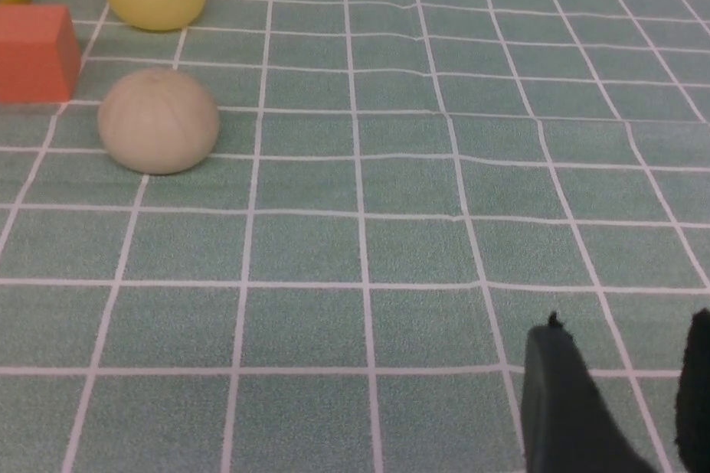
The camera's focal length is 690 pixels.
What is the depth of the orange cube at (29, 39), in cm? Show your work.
Real size: about 4.9 cm
Endpoints: (29, 4), (29, 102)
Size in the image = 102 - 4 = 98 px
Depth = focal length * real size / size in the image = 690 * 4.9 / 98 = 34.5 cm
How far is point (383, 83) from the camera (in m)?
0.385
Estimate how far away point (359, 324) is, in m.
0.261
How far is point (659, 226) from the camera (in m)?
0.310
